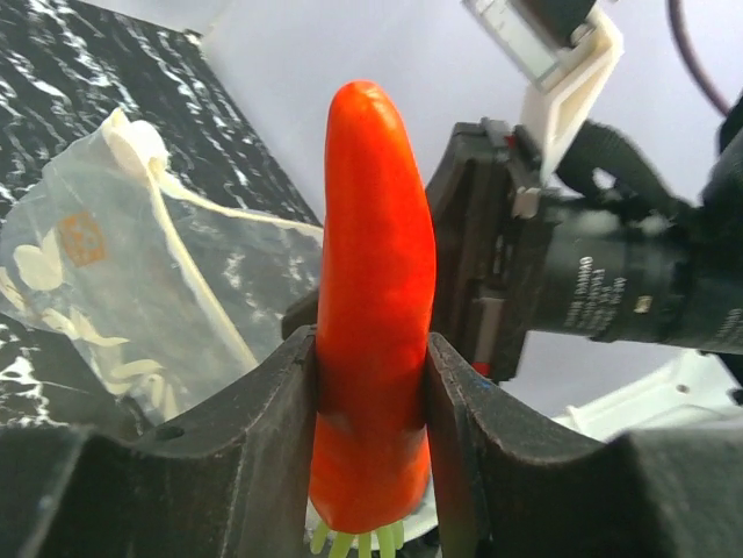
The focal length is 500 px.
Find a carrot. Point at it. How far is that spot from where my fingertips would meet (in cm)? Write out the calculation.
Where the fingertips would meet: at (370, 344), depth ≈ 14.9 cm
Carrot: at (368, 481), depth ≈ 13.0 cm
Forward = object depth - fingertip depth = 13.0 - 14.9 = -1.9 cm
Right of the fingertips ≈ 0.0 cm
Down from the fingertips ≈ 3.4 cm
Total distance = √(forward² + right² + down²) = √((-1.9)² + 0.0² + 3.4²) = 3.9 cm
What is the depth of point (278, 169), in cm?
78.5
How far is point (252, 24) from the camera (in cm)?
83.0
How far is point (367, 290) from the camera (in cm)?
10.9
